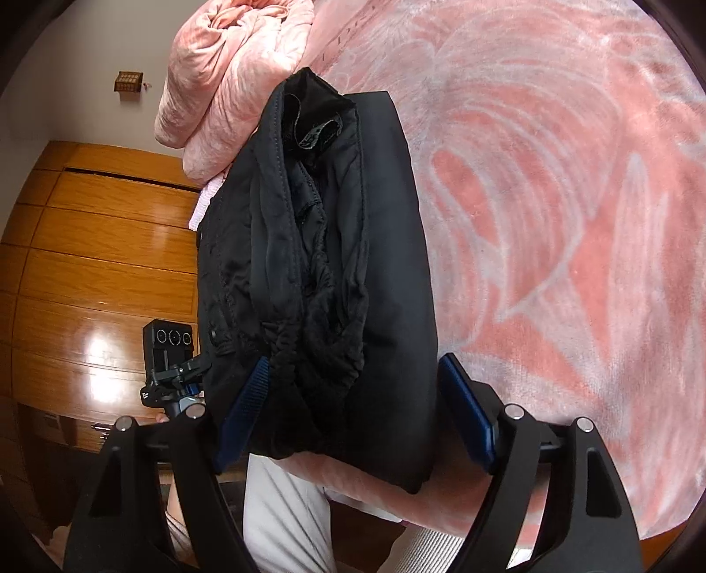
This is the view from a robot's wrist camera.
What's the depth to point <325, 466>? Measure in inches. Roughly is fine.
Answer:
7 in
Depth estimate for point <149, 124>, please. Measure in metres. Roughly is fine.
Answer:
1.50 m
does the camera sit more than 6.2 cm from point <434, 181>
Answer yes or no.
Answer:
yes
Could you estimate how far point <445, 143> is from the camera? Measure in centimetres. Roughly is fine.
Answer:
13 cm
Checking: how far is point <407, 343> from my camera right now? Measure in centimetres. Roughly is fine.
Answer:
10 cm
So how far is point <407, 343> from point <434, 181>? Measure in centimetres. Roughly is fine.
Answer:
9 cm
